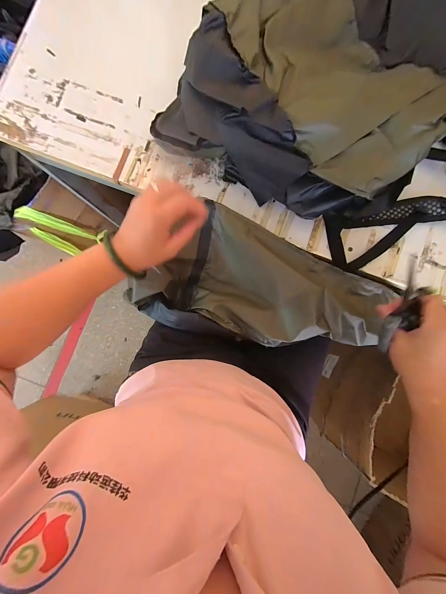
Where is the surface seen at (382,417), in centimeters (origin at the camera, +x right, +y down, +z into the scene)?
(41.5, 31.3, 58.4)

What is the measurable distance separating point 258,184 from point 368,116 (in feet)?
0.522

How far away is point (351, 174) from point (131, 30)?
1.639ft

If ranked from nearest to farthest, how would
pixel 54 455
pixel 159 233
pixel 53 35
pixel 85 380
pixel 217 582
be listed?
pixel 217 582, pixel 54 455, pixel 159 233, pixel 53 35, pixel 85 380

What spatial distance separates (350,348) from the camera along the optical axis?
0.886m

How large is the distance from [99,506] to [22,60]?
0.695 m

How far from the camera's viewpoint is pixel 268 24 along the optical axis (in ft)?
1.102

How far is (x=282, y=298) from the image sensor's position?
38.7cm

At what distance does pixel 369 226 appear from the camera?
39.2cm

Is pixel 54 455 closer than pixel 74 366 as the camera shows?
Yes

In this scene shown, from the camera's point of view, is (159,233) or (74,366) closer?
(159,233)

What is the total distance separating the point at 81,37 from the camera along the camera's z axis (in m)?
0.410

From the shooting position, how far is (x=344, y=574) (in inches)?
7.00

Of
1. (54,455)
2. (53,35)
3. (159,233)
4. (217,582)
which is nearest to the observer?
(217,582)

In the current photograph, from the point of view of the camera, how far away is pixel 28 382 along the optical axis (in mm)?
1060

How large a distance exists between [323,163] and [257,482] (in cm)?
39.0

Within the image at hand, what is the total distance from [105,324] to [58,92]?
0.916m

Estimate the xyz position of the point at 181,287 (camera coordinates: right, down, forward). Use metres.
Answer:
(-0.079, -0.018, 0.433)

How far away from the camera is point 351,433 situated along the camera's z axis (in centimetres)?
66.1

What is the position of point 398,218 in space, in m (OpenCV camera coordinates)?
(0.305, -0.137, 0.389)

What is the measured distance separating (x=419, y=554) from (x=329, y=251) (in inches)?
15.72

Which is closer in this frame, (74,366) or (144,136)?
(144,136)

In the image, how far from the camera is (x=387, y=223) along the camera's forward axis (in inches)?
15.41
